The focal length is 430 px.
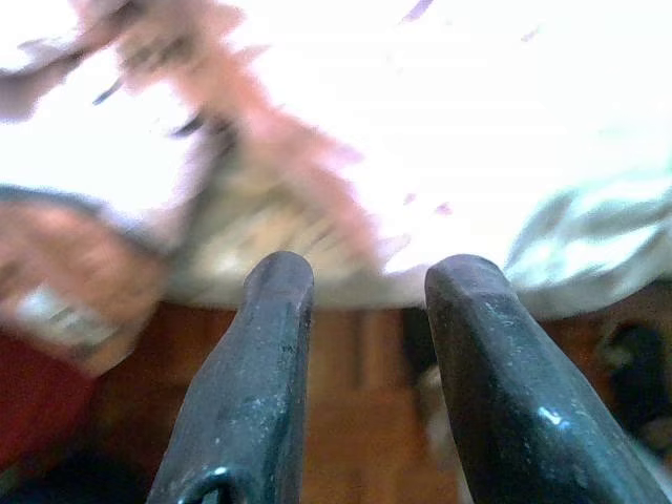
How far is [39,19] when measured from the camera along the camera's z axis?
0.20m

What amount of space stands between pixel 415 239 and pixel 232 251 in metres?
0.11

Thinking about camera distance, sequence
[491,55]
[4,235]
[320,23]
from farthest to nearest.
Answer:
[4,235], [491,55], [320,23]

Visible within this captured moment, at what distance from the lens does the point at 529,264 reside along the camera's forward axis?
8.82 inches

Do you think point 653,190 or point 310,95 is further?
point 653,190

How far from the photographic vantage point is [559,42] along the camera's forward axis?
8.01 inches

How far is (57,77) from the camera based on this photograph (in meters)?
0.21

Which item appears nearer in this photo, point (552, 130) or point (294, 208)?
point (552, 130)

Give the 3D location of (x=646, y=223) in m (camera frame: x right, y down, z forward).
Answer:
(0.169, -0.014, 0.226)

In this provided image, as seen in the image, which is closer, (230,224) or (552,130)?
(552,130)

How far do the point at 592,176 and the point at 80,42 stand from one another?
27.0 cm

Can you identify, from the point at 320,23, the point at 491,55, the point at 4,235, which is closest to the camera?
the point at 320,23

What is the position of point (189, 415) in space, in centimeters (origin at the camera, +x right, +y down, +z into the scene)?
(-2.0, 2.3, 5.7)

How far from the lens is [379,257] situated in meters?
0.22

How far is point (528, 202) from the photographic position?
8.30 inches

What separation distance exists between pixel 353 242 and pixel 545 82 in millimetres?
126

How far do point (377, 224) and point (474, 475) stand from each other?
0.482ft

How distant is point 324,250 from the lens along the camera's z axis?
0.830 ft

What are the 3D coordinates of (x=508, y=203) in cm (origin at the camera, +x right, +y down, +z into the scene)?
(8.6, -2.3, 20.8)

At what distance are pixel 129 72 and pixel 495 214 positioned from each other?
196mm

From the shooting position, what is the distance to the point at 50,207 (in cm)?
21.9

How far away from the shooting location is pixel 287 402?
0.06 metres

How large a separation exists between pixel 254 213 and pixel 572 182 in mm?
175
